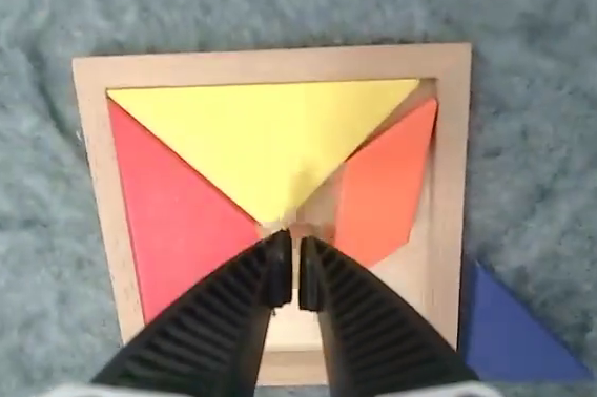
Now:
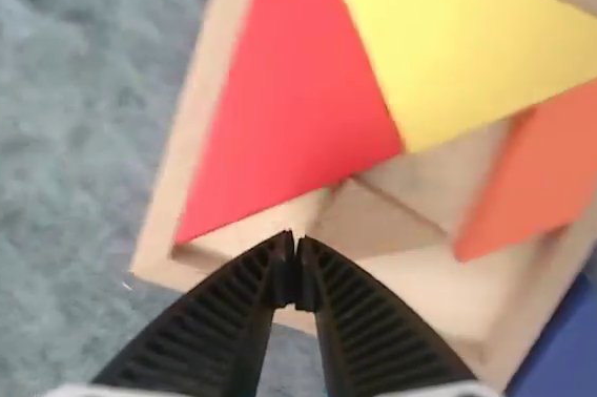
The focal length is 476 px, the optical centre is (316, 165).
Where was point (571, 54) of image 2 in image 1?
[356, 113]
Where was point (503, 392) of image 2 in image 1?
hidden
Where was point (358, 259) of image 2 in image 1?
[293, 312]
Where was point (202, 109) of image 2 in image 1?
[127, 254]
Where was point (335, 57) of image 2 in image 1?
[194, 185]
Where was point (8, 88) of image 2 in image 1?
[8, 286]
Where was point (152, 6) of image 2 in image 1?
[69, 198]
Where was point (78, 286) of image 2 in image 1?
out of view
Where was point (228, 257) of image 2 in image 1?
hidden
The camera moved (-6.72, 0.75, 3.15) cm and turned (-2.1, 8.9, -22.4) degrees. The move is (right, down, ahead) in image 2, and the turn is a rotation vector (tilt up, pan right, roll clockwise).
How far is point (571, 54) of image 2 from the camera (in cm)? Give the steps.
Match in image 1: (356, 113)
Lens distortion: small
Corrected for the turn = (356, 113) rotated by (2.1, -8.9, 22.4) degrees = (304, 101)
Shift in x = 304 - 571 = -267 px
Pixels from centre = 304 - 316 = -12 px
Depth = (focal length * move right - pixels from centre * move ahead) / shift = (476 * (-6.72) - (-12) * 3.15) / (-267) = (-3198.72 - (-37.8)) / (-267) = -3160.92 / (-267) = 11.8 cm
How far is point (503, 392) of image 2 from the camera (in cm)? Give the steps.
Match in image 1: hidden, so can't triangulate
Depth: about 15.8 cm
